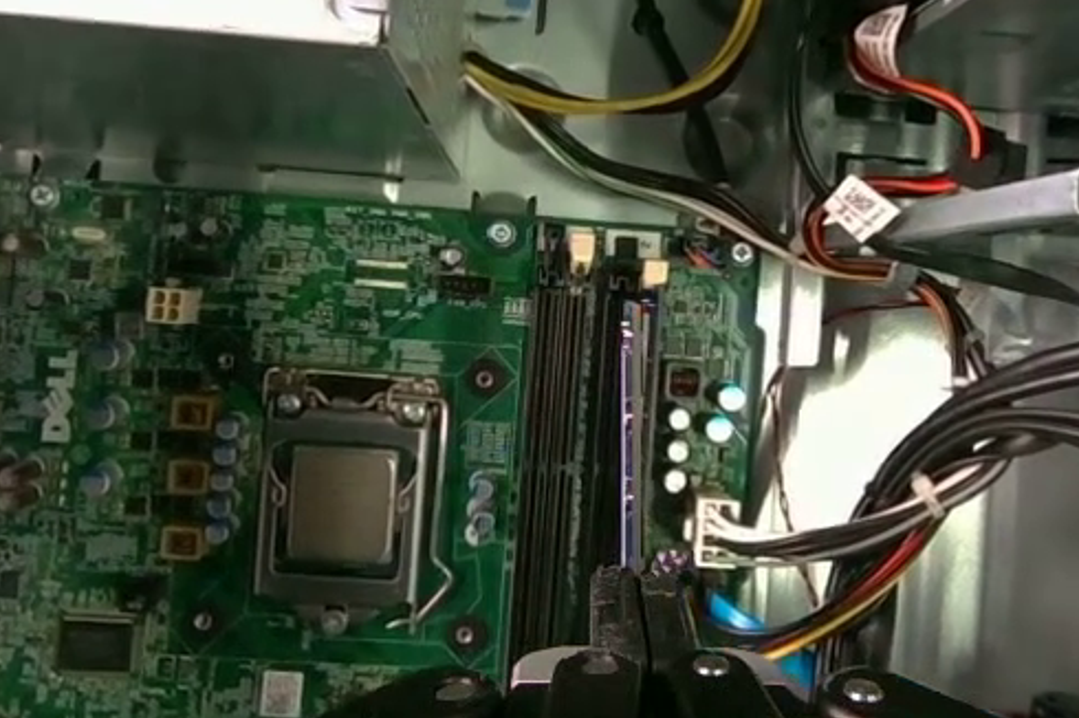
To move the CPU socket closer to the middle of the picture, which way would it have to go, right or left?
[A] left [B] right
[B] right
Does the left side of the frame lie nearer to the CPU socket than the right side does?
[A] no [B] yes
[B] yes
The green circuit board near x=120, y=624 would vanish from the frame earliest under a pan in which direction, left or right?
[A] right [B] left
[A] right
